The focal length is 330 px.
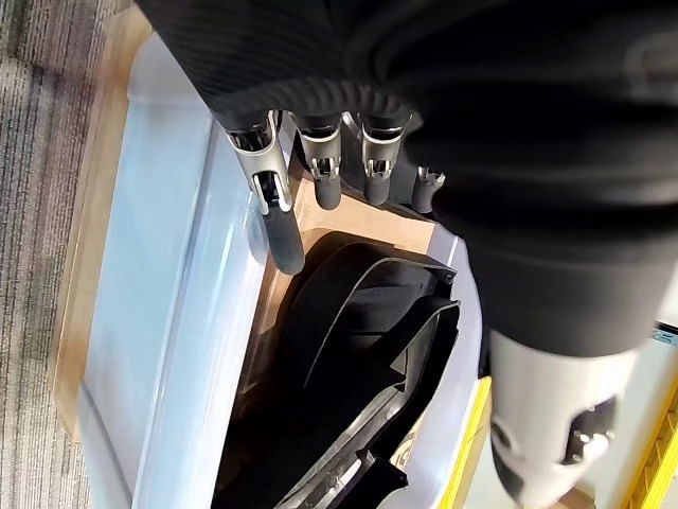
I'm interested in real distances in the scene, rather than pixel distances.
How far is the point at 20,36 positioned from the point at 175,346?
0.40 metres

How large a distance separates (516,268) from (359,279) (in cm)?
18.1

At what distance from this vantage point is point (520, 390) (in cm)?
6.7

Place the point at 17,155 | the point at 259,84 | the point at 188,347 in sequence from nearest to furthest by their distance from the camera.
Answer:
the point at 259,84, the point at 188,347, the point at 17,155

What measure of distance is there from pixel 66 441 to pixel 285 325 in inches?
14.91

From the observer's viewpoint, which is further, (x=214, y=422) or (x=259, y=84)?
(x=214, y=422)

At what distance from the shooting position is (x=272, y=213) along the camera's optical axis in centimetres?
11.9

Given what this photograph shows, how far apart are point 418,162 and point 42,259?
0.47 m

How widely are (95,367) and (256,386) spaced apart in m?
0.14

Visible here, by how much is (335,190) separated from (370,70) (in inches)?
4.13

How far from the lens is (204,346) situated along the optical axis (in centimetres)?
13.5

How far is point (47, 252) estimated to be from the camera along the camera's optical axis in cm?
37.4

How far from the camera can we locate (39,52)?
1.074 feet

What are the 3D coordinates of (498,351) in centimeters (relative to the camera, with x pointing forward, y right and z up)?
(6.8, 3.1, -1.6)

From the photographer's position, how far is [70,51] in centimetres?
34.5

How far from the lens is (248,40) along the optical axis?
0.211 feet

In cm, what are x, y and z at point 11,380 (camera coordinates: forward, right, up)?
(35.6, -37.1, -11.9)

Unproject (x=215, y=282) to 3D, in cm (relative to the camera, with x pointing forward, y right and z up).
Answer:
(13.0, -5.2, -0.4)

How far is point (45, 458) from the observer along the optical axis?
390 mm

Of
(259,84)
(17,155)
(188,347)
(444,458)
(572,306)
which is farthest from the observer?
(444,458)

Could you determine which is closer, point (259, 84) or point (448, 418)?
point (259, 84)

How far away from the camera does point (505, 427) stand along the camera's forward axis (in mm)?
73
